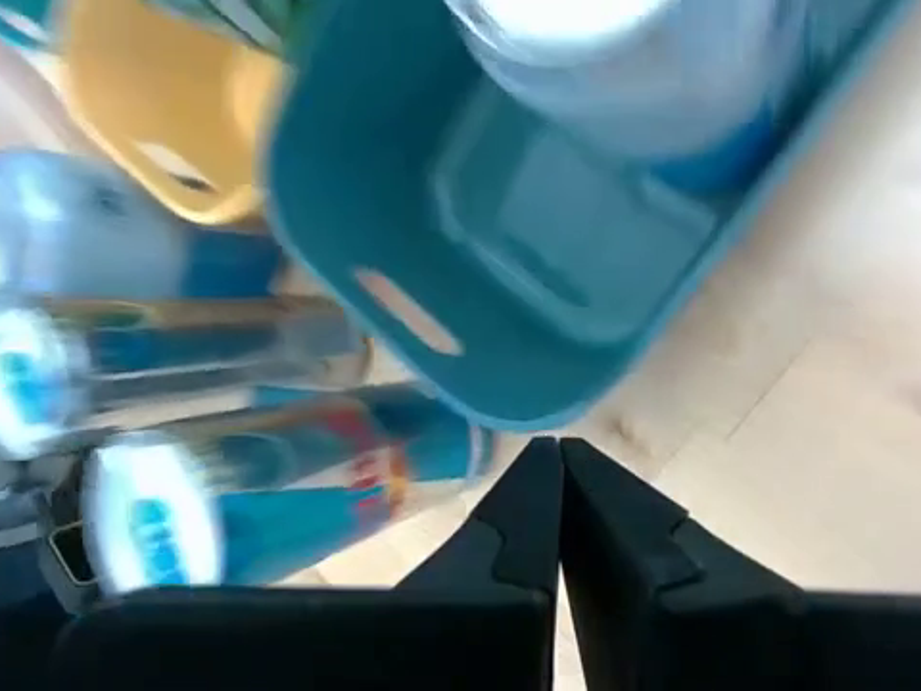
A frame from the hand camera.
In real life, the can @ (231, 496) is about 136 mm long.
For the can @ (231, 496), the width is 46 mm.
